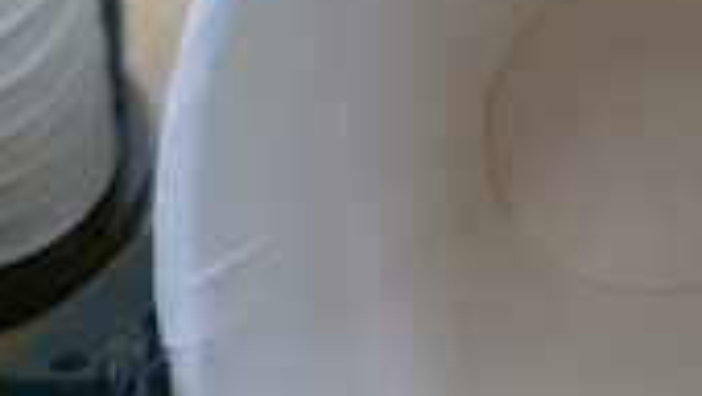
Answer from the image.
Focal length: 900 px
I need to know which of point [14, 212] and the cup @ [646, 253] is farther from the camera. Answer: point [14, 212]
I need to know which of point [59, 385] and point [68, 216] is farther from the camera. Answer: point [68, 216]
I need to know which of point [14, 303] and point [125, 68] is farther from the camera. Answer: point [125, 68]
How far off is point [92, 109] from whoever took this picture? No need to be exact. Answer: around 9 inches
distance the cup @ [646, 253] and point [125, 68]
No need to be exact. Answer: around 8 inches
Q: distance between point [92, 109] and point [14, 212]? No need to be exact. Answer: around 1 inch
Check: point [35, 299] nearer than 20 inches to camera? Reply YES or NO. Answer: YES
